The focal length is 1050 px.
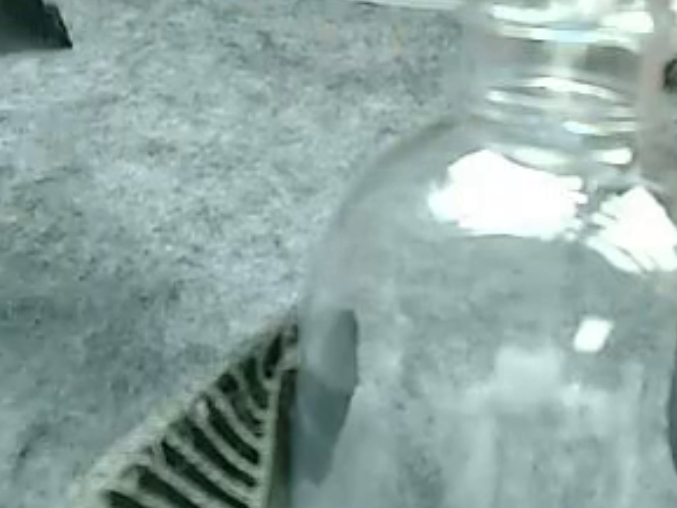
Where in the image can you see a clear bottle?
(521, 181)

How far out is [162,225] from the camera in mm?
257

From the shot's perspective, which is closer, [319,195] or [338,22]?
[319,195]

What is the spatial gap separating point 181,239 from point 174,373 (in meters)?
0.034

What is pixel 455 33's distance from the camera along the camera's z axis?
0.929 feet

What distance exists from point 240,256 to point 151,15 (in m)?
0.083

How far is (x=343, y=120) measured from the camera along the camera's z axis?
0.885 ft

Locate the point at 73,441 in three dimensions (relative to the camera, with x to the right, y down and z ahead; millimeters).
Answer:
(-53, 38, 232)

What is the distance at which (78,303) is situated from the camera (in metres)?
0.248

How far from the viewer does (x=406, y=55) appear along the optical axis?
28.0 cm

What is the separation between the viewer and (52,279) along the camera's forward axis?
0.252 m

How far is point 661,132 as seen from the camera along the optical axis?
0.856 ft

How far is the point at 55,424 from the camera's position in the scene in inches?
9.21

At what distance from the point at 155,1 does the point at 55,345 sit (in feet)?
0.341

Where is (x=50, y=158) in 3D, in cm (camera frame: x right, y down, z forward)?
(-7.0, -2.4, 27.0)

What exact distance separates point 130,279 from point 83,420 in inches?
1.31
